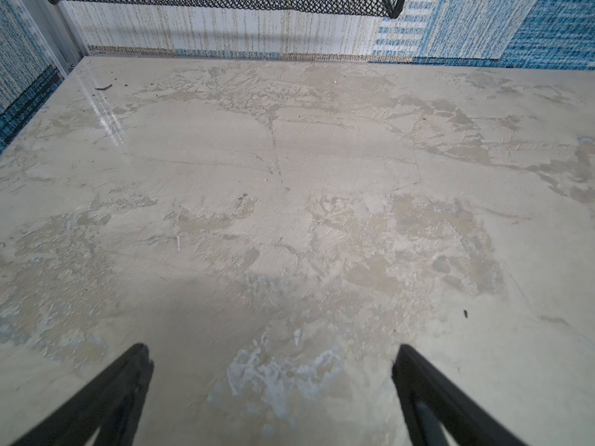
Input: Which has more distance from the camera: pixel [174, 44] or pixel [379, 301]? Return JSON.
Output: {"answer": "pixel [174, 44]"}
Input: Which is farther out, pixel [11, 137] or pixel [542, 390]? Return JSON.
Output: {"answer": "pixel [11, 137]"}
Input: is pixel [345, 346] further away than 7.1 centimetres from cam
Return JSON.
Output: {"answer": true}
